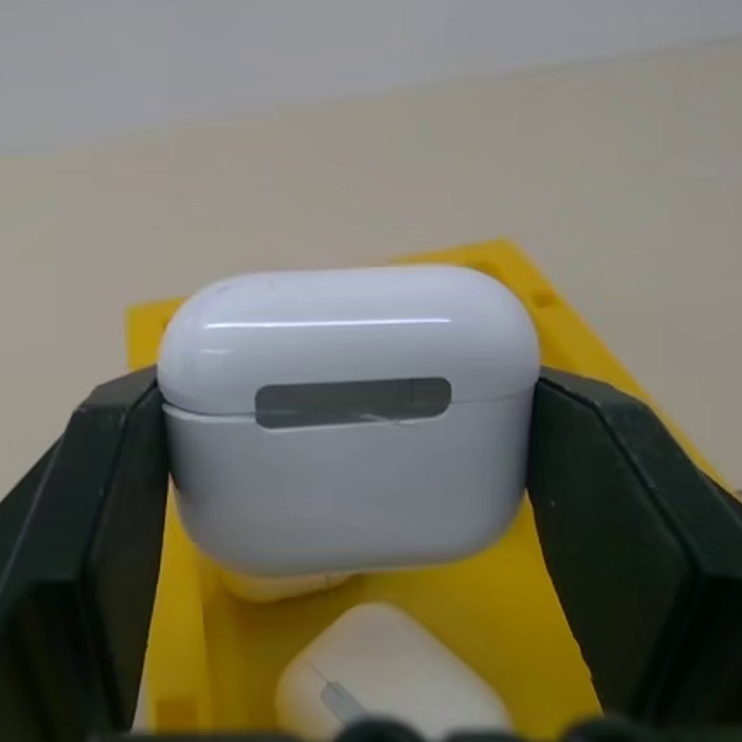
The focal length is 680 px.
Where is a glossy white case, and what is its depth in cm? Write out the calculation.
Location: (346, 410)
Edge pixels: (168, 431), (529, 409)
Span in the image = √((529 − 168)² + (431 − 409)²) = 362 px
Physical span ≈ 4.7 cm
Distance from the camera = focal length × physical span / span in the image = 680 × 4.7 / 362 = 8.8 cm
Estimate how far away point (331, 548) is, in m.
0.092
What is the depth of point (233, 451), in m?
0.086
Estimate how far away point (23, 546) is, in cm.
6.4
